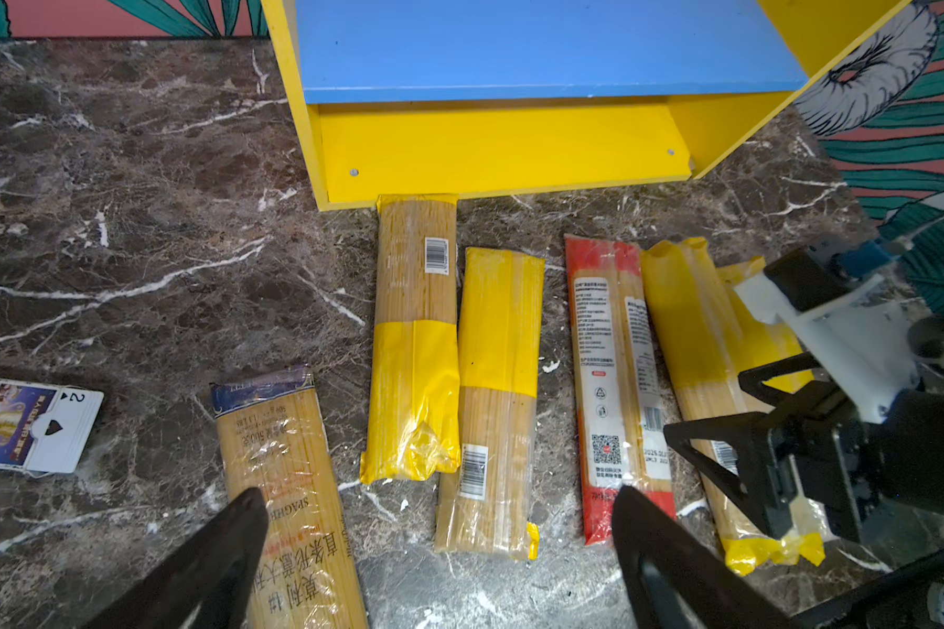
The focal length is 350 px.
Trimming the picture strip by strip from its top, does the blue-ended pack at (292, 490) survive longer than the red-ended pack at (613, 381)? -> yes
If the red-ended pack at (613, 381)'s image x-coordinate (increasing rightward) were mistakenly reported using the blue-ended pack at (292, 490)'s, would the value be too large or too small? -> too small
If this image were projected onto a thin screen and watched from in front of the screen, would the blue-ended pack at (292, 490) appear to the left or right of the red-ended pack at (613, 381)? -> left
